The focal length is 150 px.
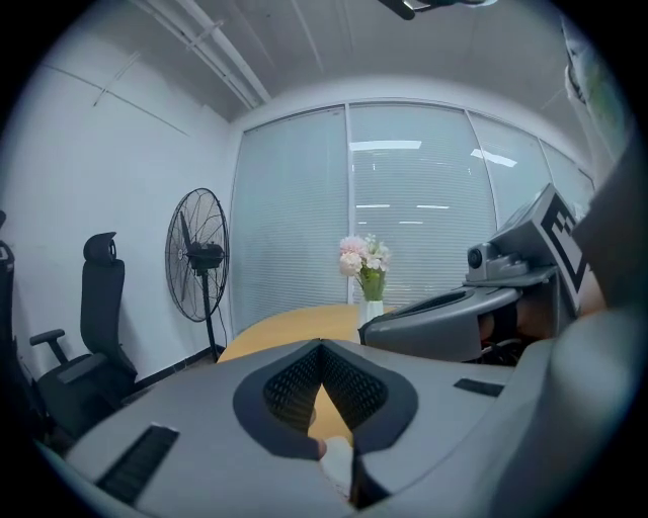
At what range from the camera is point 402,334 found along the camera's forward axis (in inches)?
3.15

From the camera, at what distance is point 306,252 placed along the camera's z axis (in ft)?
3.623

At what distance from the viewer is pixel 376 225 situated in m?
0.972

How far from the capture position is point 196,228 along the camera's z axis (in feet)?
2.549

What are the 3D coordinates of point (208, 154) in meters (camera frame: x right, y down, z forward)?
(-1.165, -1.060, 1.133)

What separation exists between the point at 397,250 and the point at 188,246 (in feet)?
4.272

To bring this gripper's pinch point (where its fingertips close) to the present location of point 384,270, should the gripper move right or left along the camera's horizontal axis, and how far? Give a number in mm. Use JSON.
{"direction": "right", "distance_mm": 113}

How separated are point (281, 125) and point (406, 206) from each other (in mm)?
1359

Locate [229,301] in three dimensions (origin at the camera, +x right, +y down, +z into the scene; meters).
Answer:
(-0.898, 0.404, 1.288)

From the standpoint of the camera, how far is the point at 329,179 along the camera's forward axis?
1058 millimetres

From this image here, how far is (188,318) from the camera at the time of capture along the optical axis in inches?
28.41

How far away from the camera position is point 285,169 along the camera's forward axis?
115.3 cm

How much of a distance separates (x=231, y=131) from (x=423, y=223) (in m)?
2.206

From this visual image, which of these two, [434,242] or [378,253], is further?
[434,242]

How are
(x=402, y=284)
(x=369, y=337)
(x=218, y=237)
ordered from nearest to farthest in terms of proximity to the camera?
1. (x=369, y=337)
2. (x=218, y=237)
3. (x=402, y=284)

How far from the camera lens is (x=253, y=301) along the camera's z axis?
123.8cm

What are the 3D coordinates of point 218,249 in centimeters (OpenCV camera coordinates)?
(-66.0, -6.3, 84.1)

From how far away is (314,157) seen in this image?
1.086 meters

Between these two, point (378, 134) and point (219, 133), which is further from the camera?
point (219, 133)

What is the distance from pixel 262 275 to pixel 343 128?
1391mm

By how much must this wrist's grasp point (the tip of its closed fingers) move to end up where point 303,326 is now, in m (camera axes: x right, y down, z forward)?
(-0.099, 0.238, 0.519)

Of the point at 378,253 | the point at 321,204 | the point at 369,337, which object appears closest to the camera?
the point at 369,337

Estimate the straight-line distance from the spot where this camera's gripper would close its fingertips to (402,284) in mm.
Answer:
967

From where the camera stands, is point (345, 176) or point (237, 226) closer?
point (345, 176)

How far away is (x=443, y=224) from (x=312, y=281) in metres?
0.998

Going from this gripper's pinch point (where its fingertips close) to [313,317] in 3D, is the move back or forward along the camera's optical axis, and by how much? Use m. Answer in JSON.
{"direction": "forward", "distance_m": 0.628}

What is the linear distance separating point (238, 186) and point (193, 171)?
1.499 feet
